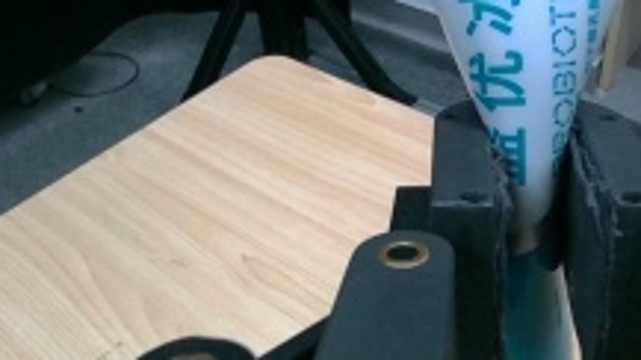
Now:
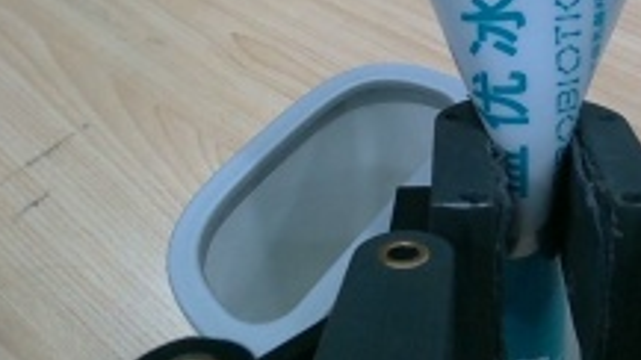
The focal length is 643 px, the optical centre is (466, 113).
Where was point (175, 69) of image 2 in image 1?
[194, 289]
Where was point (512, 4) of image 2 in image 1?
moved
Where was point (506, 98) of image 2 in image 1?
moved
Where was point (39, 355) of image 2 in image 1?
out of view
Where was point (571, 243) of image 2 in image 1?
on the gripper
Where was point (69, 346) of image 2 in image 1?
out of view
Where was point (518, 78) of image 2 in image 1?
moved
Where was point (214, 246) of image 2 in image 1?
out of view
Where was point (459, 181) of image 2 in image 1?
on the gripper
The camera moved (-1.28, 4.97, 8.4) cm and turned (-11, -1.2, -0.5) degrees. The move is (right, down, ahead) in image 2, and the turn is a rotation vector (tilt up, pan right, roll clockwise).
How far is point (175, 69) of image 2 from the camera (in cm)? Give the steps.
Same point in image 1: (194, 289)
Lens distortion: small
With the camera's turn undone = (194, 289) rotated by (11, 1.2, 0.5) degrees = (217, 158)
Disparity in y = 158 - 69 = 89 px
Pixels from centre = 158 - 113 = 45 px
Depth = (focal length * move down - pixels from centre * move ahead) / disparity = (643 * 4.97 - 45 * 8.4) / 89 = (3195.71 - 378) / 89 = 2817.71 / 89 = 31.7 cm
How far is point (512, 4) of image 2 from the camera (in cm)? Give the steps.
Same point in image 1: it moved, so can't triangulate
Depth ≈ 8.0 cm
